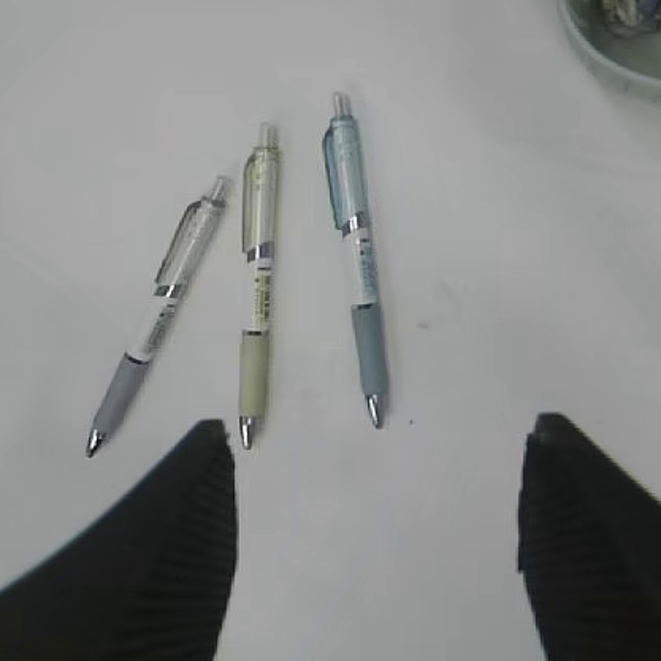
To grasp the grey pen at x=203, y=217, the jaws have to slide left.
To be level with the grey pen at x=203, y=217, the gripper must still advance 9.4 in.
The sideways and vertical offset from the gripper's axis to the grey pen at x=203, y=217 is 2.9 in to the left and 2.0 in down.
